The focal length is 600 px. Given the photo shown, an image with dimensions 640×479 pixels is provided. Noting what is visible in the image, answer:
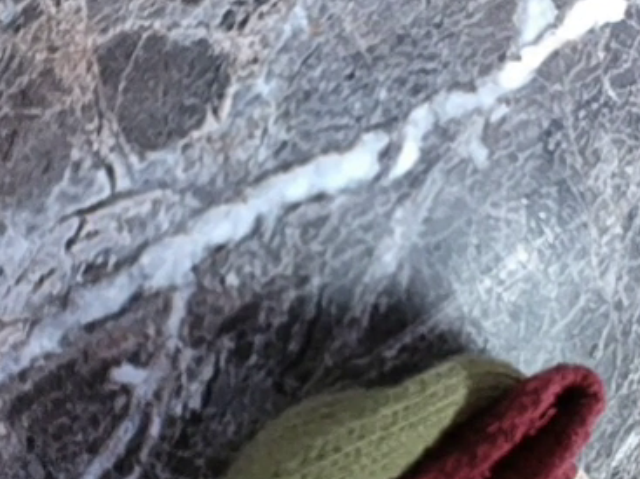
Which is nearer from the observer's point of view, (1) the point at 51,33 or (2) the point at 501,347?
(1) the point at 51,33

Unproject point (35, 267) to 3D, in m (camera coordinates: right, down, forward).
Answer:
(-0.038, 0.004, 0.074)

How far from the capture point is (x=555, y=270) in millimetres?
97

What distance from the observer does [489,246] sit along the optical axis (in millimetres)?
92

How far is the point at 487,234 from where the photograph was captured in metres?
0.09

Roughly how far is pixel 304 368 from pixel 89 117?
0.05m

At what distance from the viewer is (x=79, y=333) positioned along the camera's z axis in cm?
7.7

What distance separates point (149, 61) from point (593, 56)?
7.2cm

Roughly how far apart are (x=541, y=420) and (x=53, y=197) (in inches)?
3.00

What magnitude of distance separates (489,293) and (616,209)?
30 millimetres

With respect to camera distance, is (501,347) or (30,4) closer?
(30,4)

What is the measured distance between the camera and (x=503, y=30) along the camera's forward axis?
0.285ft

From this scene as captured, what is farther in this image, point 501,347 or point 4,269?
point 501,347

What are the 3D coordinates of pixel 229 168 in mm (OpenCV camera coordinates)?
(-12, -10, 79)

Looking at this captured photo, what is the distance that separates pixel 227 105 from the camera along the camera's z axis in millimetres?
78

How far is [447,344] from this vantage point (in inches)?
3.64

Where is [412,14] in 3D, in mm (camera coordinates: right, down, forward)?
(13, -33, 83)

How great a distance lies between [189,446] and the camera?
0.274 feet

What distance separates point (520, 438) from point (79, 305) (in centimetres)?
6.5

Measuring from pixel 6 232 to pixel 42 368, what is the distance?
0.02 m

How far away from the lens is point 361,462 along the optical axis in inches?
2.99
